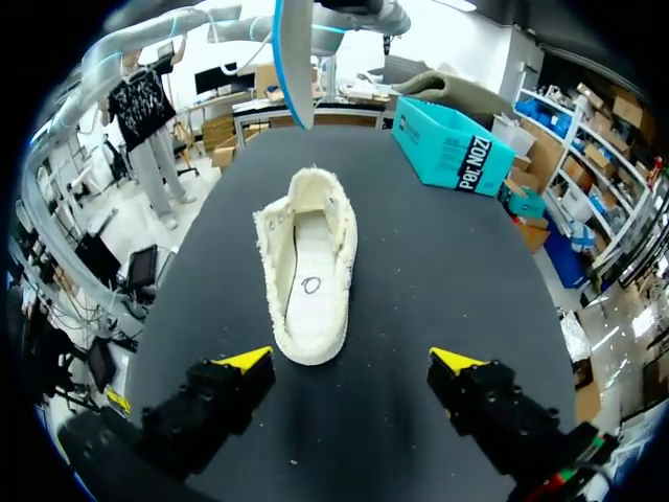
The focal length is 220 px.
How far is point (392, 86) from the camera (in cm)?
159.8
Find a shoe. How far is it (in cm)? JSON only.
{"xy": [309, 272], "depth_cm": 27.3}
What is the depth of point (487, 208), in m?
0.432
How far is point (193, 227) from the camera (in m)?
0.328
